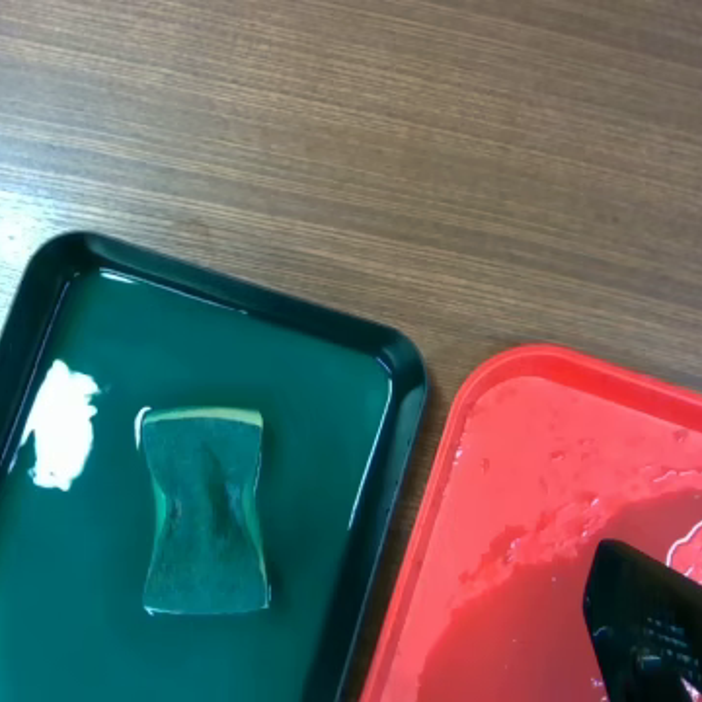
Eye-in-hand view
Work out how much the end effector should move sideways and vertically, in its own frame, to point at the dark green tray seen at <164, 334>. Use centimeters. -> left by 5.4 cm / down by 5.9 cm
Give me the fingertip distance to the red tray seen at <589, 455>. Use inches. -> approx. 10.8 in
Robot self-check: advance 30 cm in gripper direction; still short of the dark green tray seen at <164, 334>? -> no
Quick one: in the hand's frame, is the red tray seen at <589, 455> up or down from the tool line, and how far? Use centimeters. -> down by 11.4 cm
